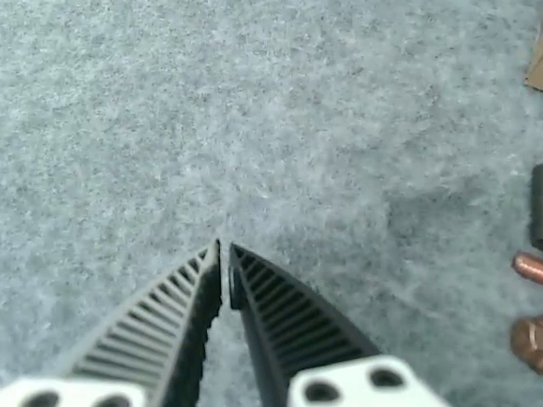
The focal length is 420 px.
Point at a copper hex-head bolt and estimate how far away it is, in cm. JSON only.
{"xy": [538, 343], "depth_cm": 15.4}
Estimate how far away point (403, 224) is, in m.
0.179
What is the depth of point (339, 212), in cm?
18.2
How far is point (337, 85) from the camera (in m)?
0.203
